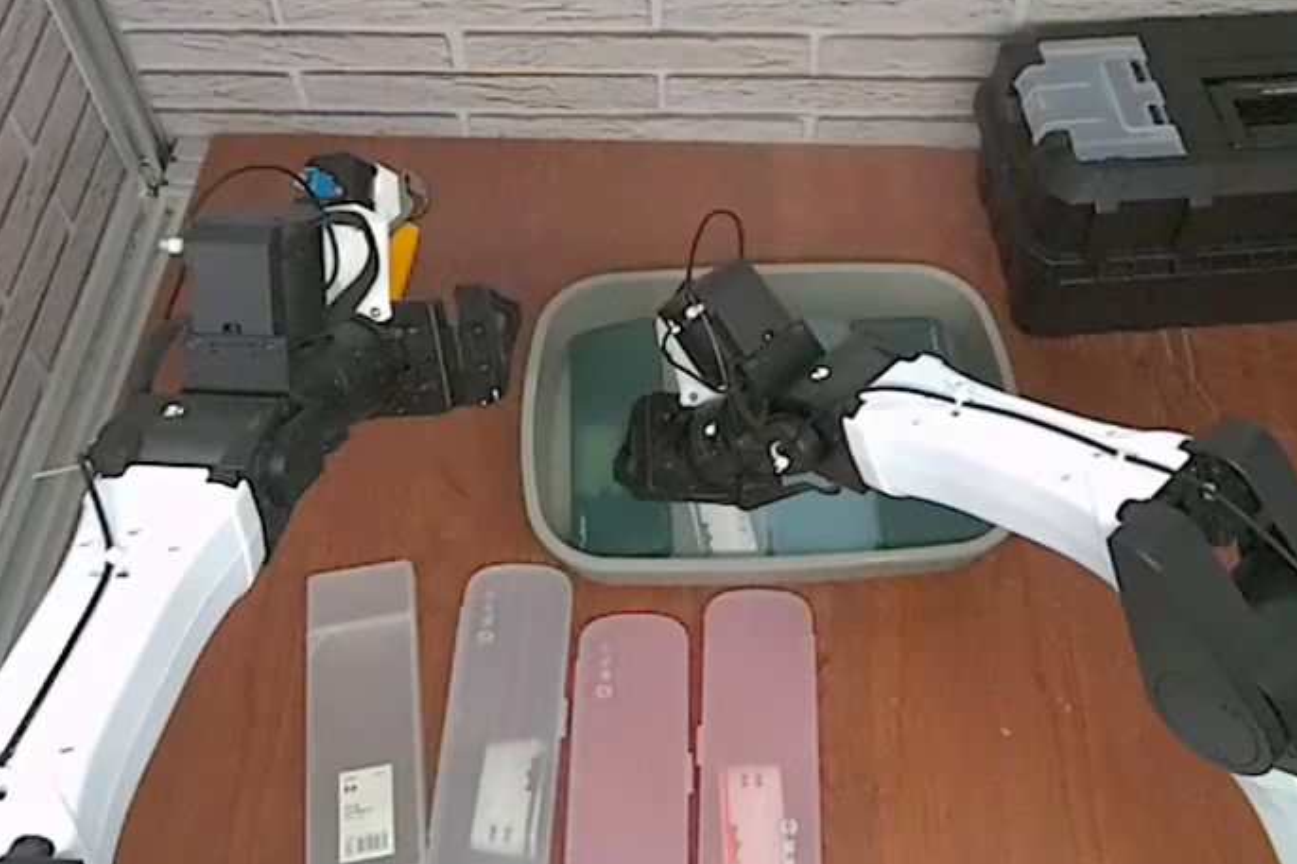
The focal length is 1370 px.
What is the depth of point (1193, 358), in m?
1.096
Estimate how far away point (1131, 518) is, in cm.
57.8
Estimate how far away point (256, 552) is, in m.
0.578
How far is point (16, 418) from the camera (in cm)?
106.5
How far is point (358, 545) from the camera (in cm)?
99.3
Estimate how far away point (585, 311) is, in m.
1.045
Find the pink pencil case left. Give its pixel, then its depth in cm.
(628, 857), 84.1 cm
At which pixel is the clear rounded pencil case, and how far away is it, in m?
(503, 829), 0.845 m
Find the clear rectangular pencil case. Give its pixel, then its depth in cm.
(363, 768), 86.0 cm
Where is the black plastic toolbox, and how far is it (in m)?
(1288, 174), 0.991 m
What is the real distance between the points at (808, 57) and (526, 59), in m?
0.247
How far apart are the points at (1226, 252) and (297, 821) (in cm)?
74.9
